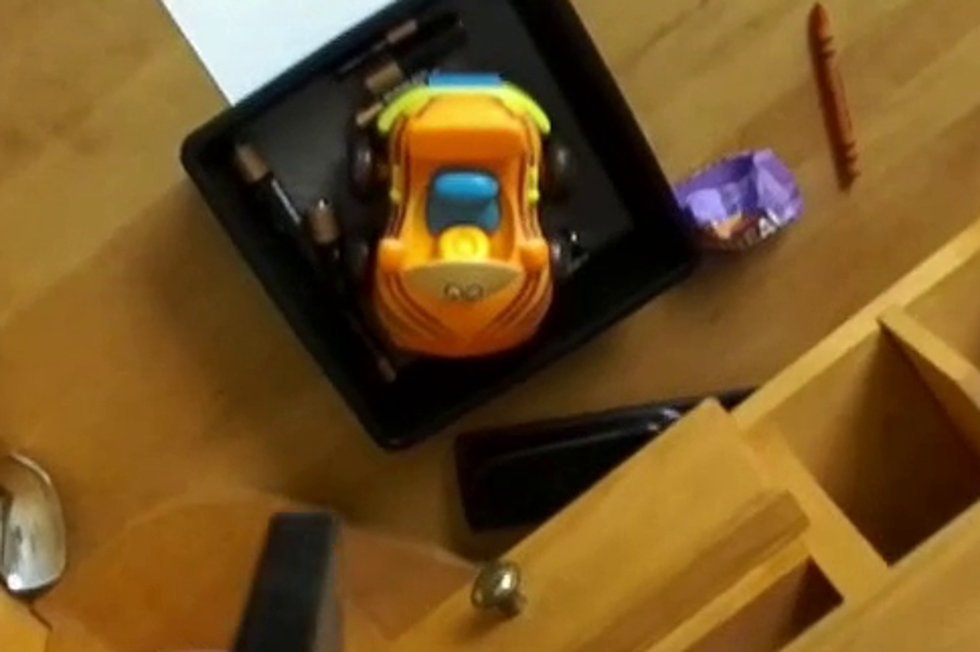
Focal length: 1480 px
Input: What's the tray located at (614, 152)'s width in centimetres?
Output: 17.7
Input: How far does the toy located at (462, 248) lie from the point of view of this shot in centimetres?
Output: 62.3
